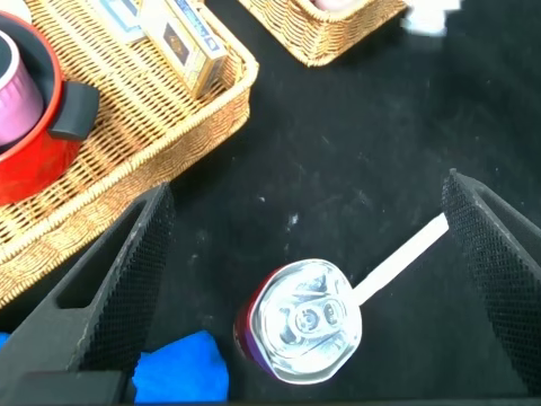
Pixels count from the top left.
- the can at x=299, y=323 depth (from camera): 164 millimeters
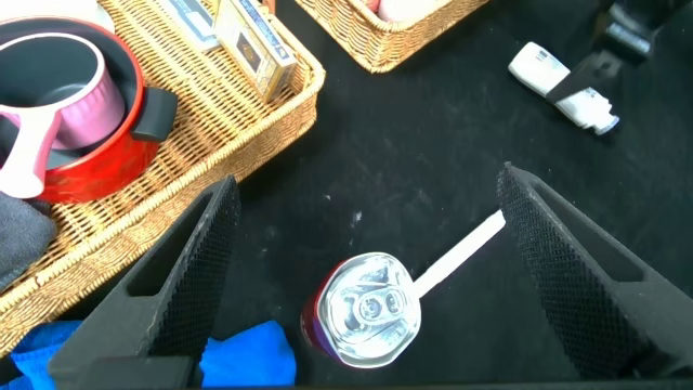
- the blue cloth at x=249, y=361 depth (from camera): 245 millimeters
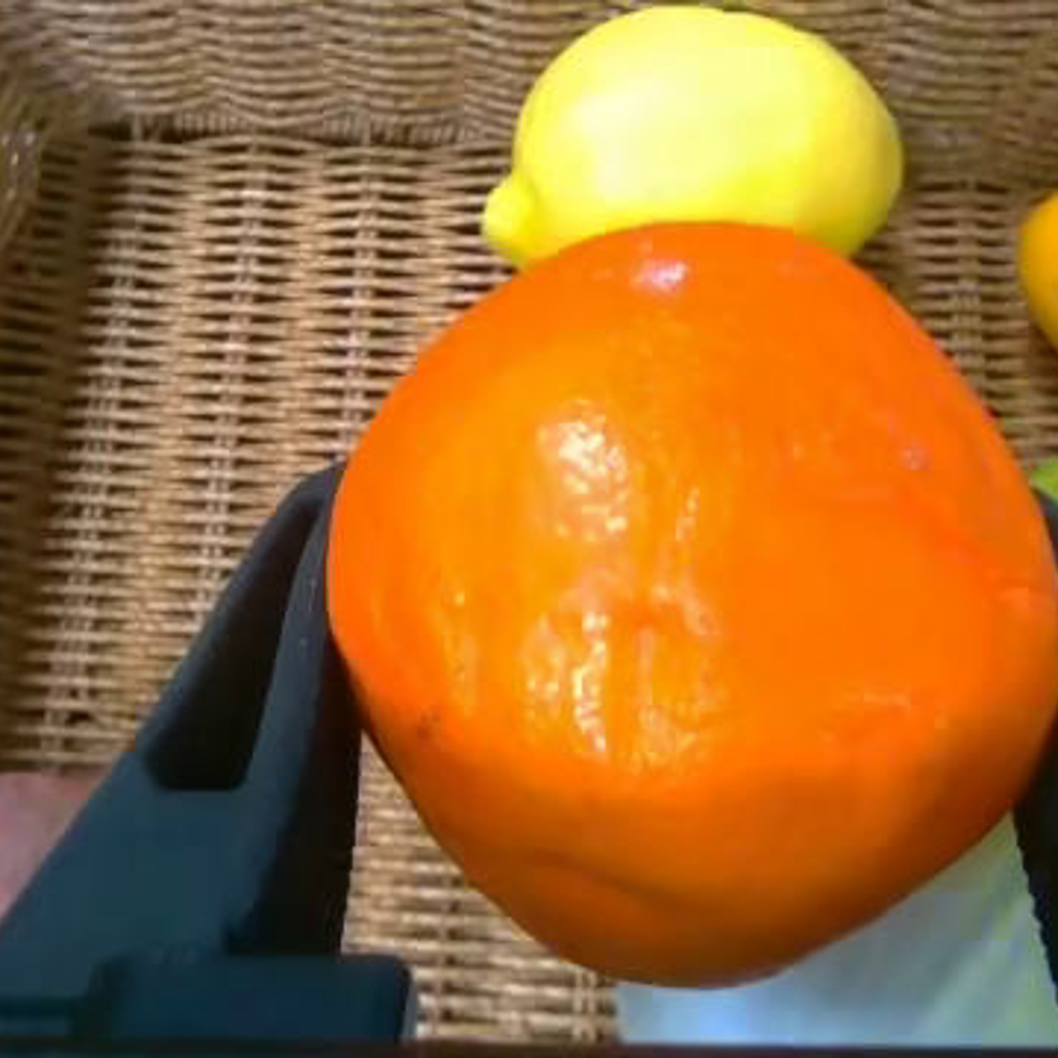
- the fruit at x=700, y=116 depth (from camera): 177 millimeters
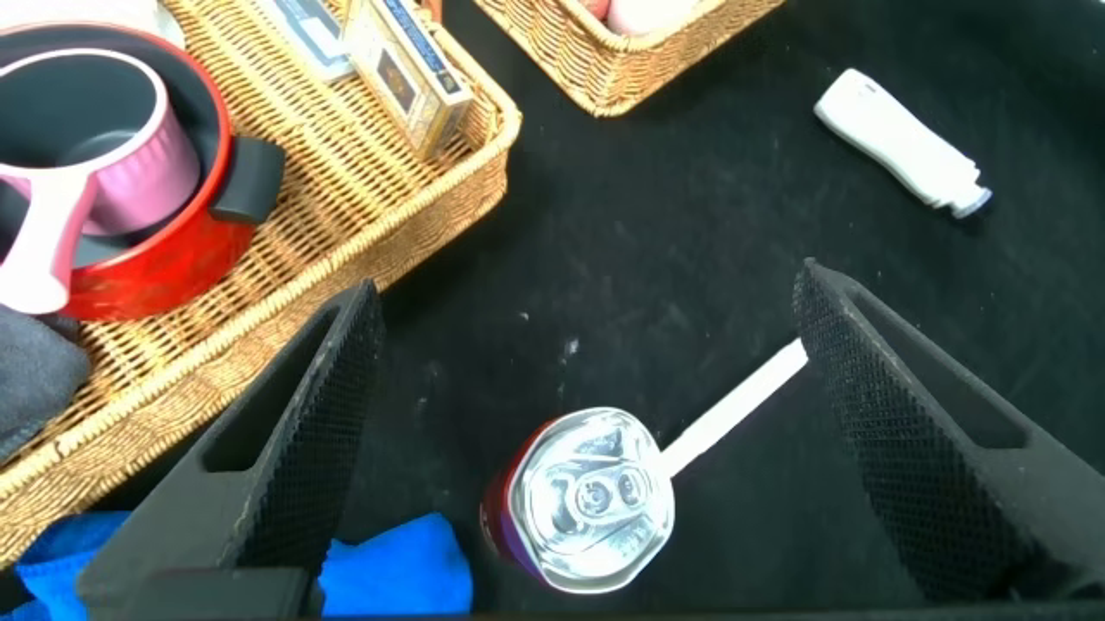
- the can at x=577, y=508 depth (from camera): 168 millimeters
